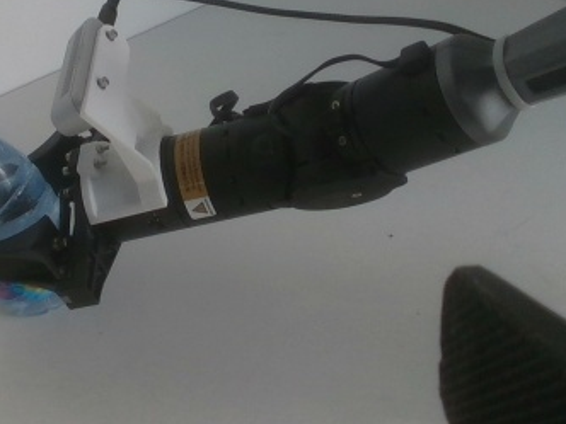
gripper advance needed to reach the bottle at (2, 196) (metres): 0.314
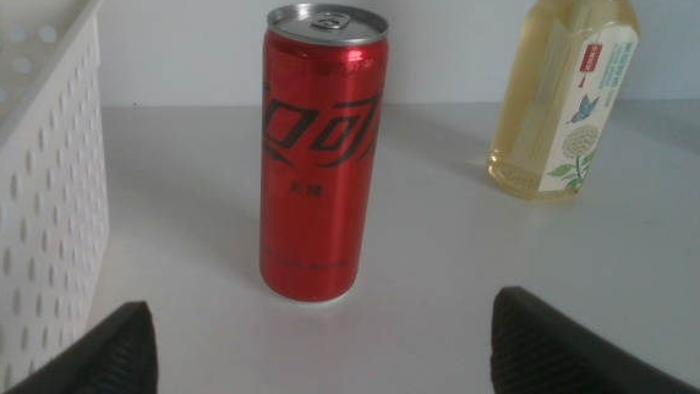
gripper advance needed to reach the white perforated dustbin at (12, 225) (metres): 0.052
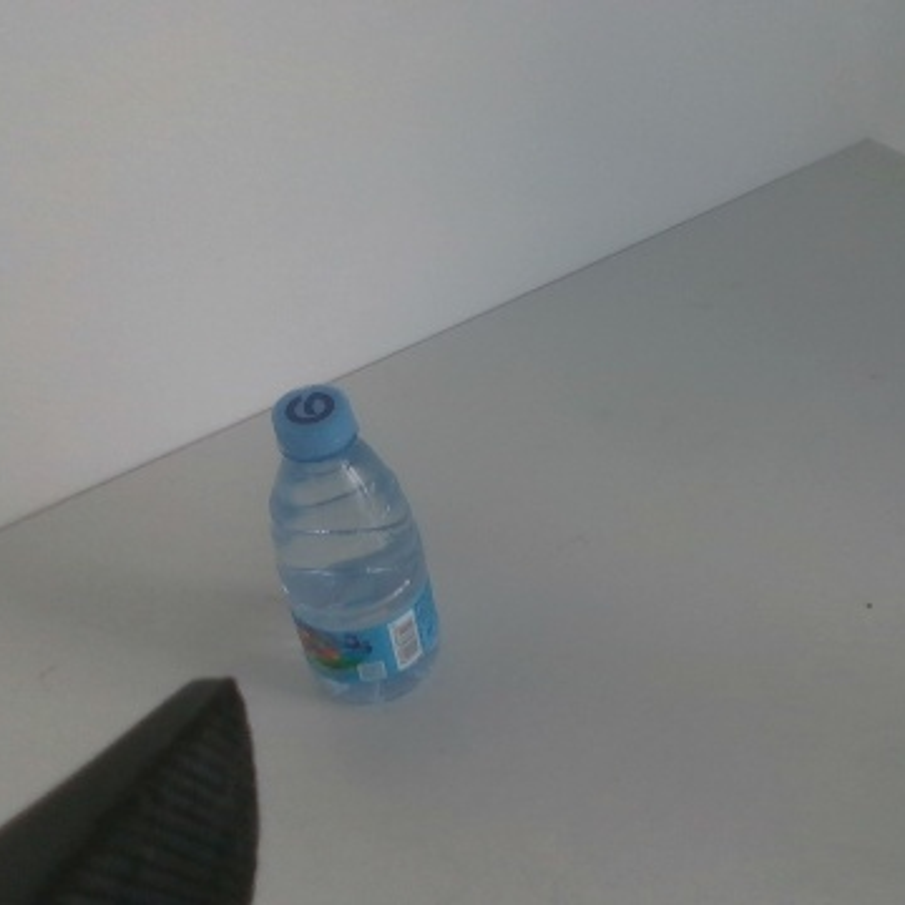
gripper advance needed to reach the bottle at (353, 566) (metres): 0.339
